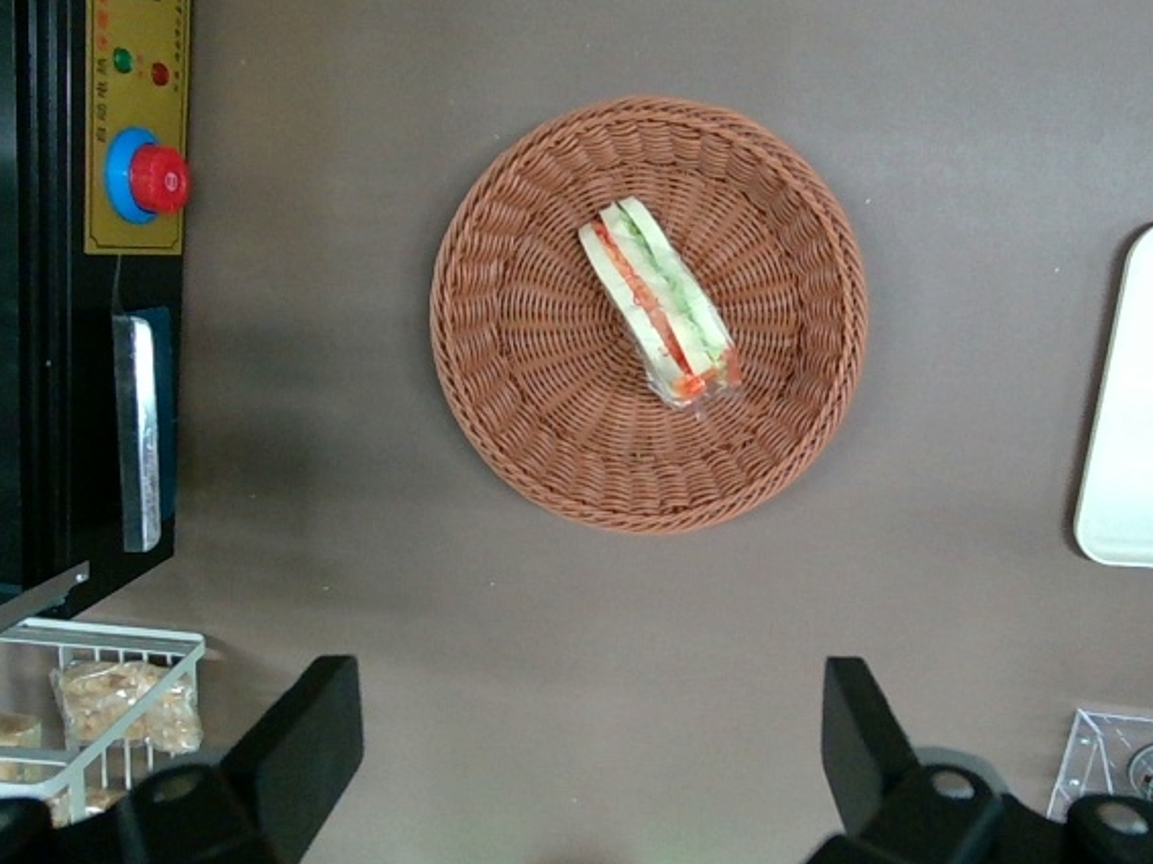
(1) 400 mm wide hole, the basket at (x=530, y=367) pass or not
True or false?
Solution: True
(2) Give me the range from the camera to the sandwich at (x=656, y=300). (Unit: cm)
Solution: 49.1 cm
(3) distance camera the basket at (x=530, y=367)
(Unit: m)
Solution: 0.580 m
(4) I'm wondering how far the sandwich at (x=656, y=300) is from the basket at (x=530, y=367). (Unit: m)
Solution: 0.133 m
